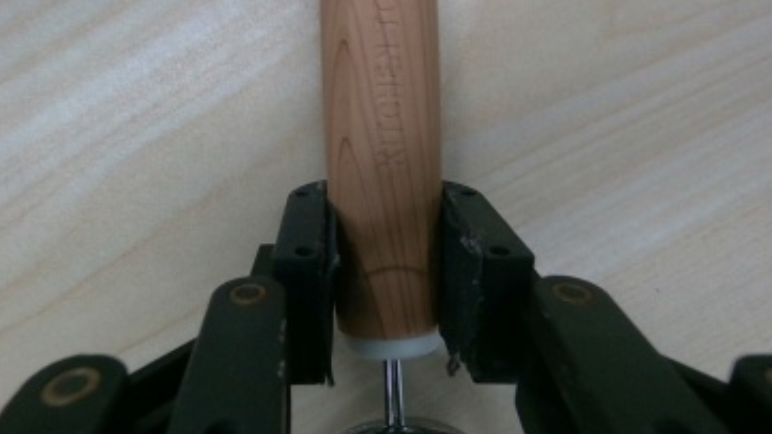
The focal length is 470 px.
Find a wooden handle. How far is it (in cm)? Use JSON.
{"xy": [379, 28], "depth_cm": 8.3}
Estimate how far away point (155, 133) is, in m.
0.110
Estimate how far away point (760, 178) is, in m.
0.120
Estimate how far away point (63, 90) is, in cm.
10.7
